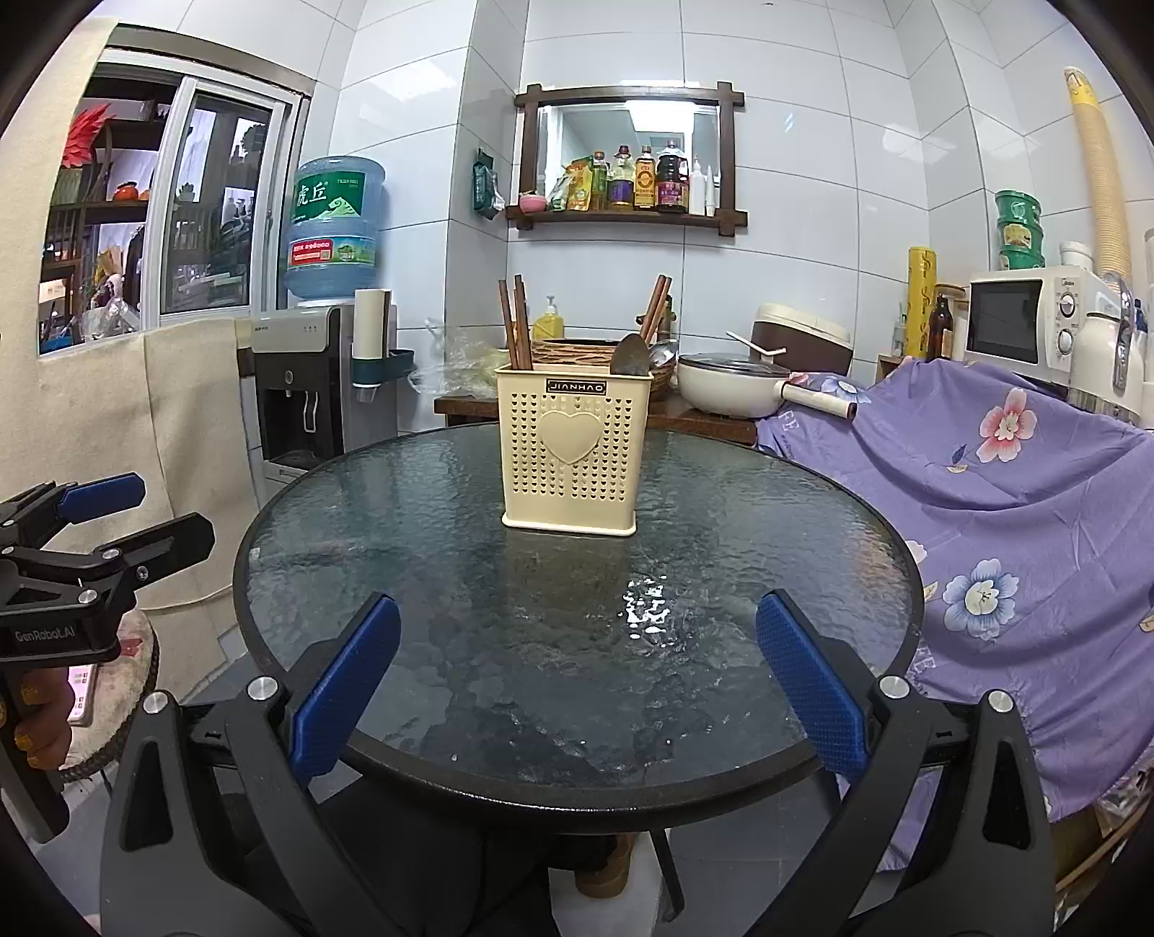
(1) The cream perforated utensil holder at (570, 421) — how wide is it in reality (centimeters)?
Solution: ~13.2cm
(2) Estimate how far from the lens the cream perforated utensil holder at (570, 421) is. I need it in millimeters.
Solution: ~399mm
